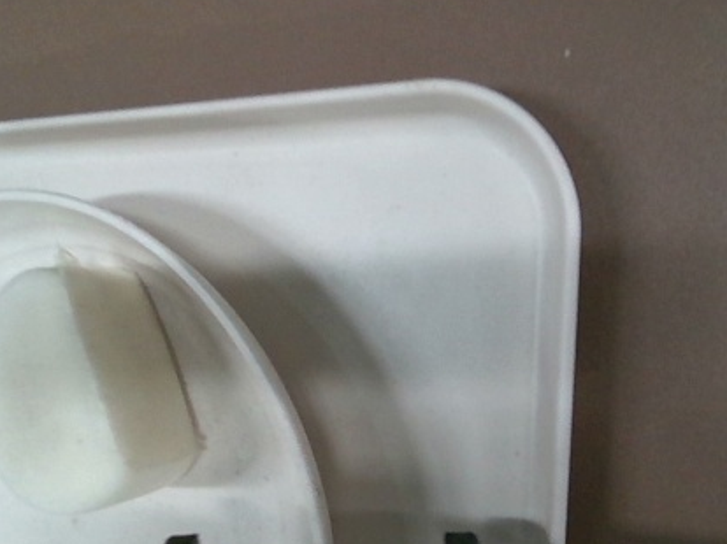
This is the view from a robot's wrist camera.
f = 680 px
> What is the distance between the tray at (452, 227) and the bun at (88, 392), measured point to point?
It comes to 96 mm.
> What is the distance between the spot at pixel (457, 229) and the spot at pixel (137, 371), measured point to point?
It comes to 88 mm.
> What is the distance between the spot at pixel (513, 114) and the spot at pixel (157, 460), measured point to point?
It comes to 121 mm.
